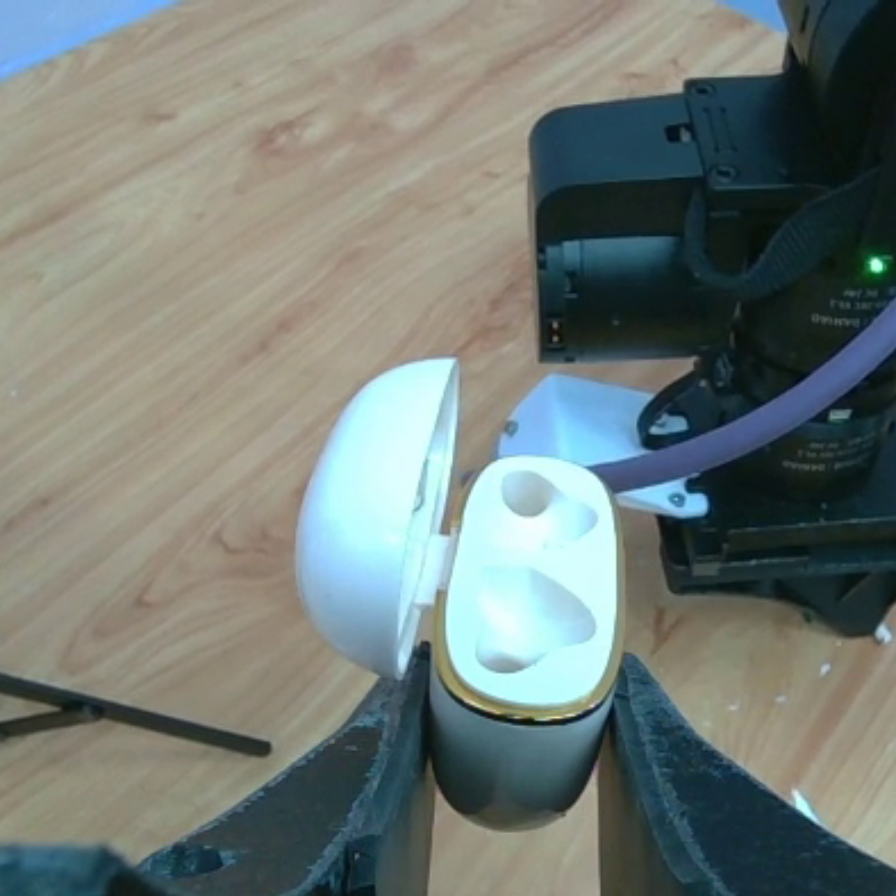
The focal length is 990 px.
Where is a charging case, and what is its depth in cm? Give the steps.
Pixel: (510, 567)
Opposite edges: (346, 406), (599, 739)
Size in the image = sqrt((599 - 346)^2 + (739 - 406)^2) = 418 px
Physical size ≈ 5.0 cm
Distance from the camera = focal length * physical size / size in the image = 990 * 5.0 / 418 = 11.8 cm
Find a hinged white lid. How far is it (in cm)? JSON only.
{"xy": [369, 544], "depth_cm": 10.5}
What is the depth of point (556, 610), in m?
0.122
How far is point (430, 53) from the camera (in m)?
0.650
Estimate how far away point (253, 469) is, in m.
0.437
